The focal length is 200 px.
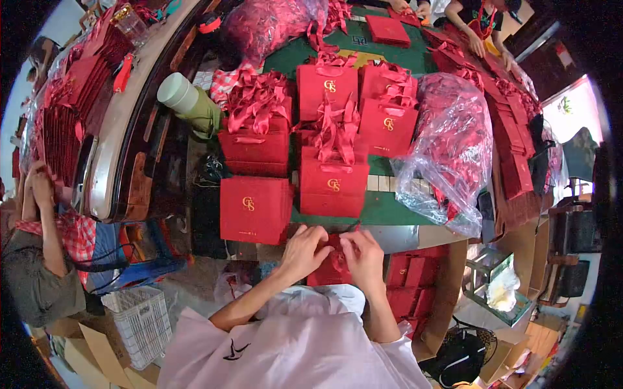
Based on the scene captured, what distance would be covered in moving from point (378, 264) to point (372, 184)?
0.672ft

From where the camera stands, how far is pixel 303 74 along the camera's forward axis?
0.423 m

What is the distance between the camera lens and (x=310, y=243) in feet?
1.226

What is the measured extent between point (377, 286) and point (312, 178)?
0.824 ft

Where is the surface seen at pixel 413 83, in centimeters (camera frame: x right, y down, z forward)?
(27.3, -26.9, 38.2)

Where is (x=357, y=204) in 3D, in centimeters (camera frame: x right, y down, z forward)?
(12.2, 2.6, 43.4)

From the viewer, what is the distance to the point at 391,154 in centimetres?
47.7

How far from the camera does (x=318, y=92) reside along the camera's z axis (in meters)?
0.438

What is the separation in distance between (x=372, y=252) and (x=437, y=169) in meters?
0.234

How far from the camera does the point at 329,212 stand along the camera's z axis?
45.2 centimetres

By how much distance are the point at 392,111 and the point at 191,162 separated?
563 millimetres

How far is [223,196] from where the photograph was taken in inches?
16.67

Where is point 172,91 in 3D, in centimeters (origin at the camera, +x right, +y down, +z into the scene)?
(-24.2, -18.9, 27.7)

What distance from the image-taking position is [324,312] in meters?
0.437

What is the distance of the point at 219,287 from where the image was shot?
66.3cm

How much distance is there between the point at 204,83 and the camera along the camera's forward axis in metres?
0.519

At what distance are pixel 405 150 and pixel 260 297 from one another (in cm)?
48.5

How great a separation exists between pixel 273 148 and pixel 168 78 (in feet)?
0.902
